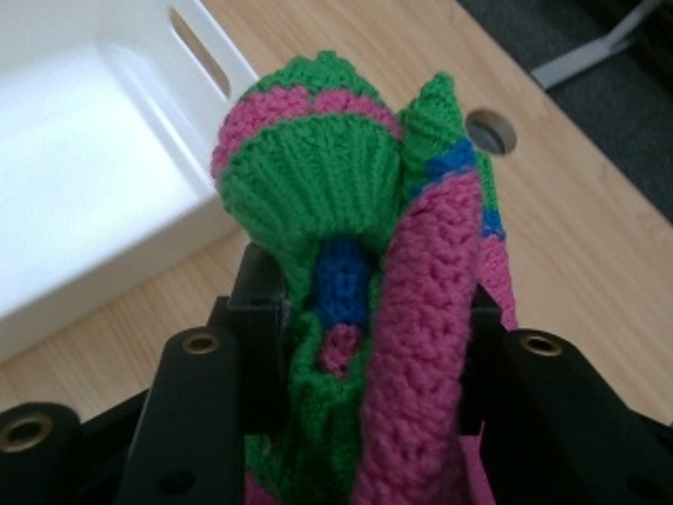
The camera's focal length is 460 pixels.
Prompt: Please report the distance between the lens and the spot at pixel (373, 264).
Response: 88 millimetres, roughly.

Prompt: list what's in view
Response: knitted item, gripper jaws, white tray, wooden table, dark floor, metal leg

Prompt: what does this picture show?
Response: A black gripper is holding a green, pink and blue knitted item over a wood-grain table, beside a white tray.

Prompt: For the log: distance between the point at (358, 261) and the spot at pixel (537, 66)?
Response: About 1563 millimetres, straight-line.

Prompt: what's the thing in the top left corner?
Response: It's a white tray or bin with a slot handle in its side.

